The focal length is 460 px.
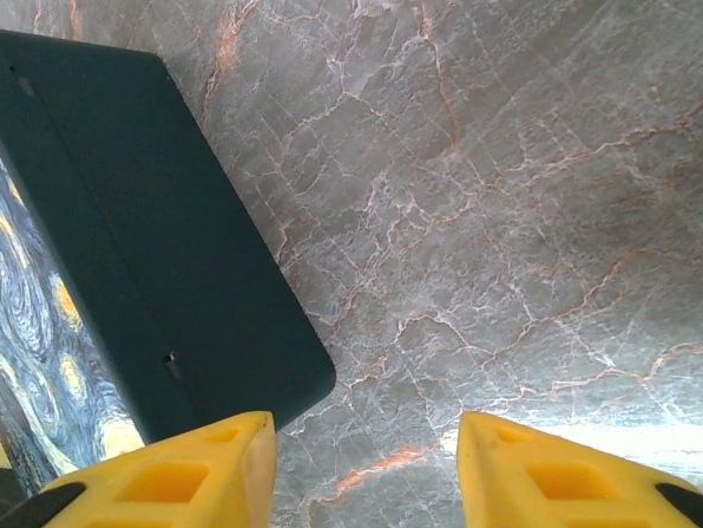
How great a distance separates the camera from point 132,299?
0.452ft

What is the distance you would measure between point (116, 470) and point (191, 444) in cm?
1.1

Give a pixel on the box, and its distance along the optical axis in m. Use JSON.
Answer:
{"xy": [115, 216], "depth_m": 0.146}

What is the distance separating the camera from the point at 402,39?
0.135 m

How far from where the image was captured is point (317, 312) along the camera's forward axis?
180mm

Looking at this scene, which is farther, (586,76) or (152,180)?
(152,180)

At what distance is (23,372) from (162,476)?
0.126 meters

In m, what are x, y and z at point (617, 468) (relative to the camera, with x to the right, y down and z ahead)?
(0.039, 0.030, 0.067)

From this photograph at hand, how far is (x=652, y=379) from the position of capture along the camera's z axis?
11.6 cm

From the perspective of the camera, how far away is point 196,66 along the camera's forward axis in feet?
0.619

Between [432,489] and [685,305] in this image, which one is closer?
[685,305]

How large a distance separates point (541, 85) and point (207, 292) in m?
0.120

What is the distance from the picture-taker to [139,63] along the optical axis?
0.186m

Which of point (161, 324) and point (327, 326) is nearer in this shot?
point (161, 324)

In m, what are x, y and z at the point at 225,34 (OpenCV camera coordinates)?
(-0.048, -0.087, 0.175)

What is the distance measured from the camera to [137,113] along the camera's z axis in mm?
172

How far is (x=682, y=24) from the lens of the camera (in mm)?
97

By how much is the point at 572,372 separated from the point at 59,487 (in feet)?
0.396
